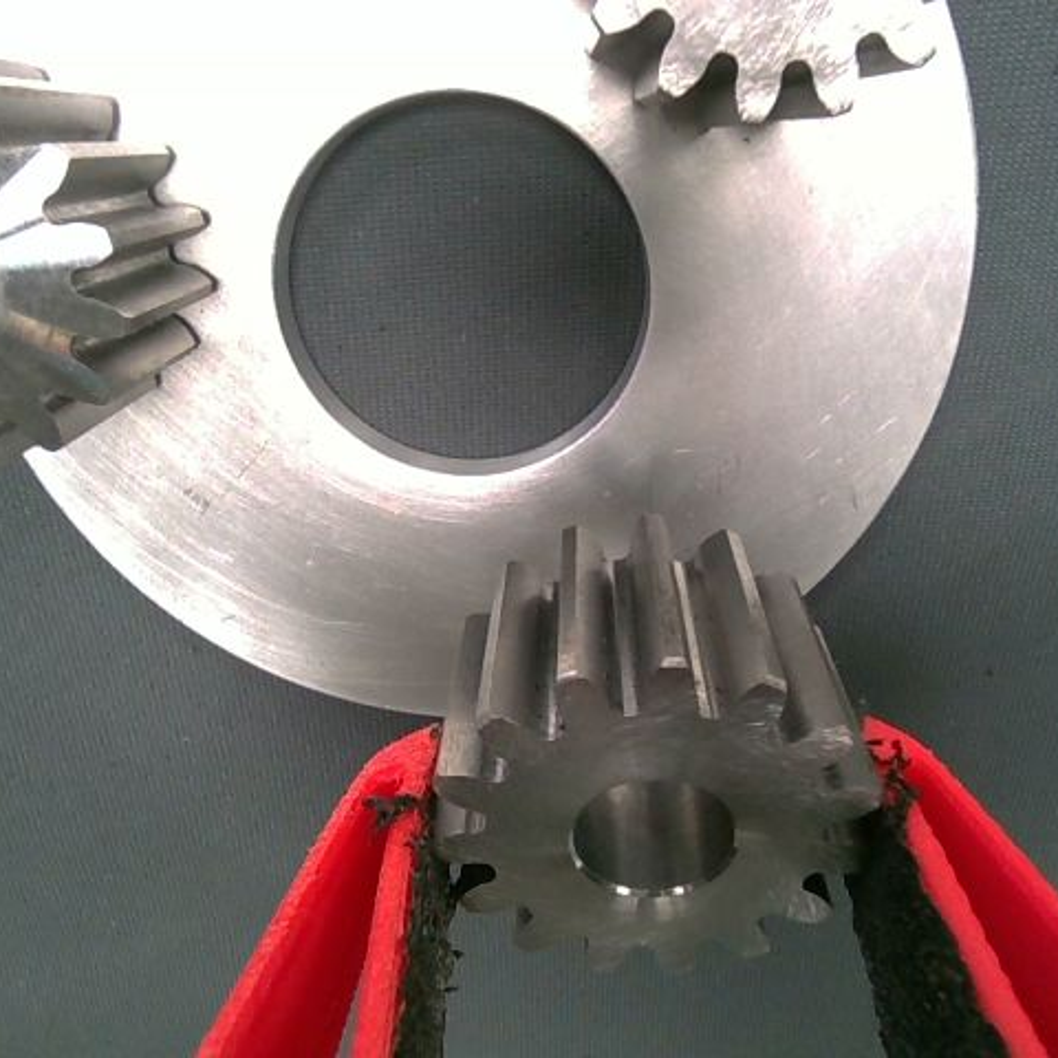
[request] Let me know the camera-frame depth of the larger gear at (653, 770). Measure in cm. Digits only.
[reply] 7.6
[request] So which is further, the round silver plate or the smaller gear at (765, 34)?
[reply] round silver plate
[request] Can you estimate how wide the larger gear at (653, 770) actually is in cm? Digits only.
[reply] 4.1
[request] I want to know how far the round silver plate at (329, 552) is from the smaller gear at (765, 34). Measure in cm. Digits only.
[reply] 9.0
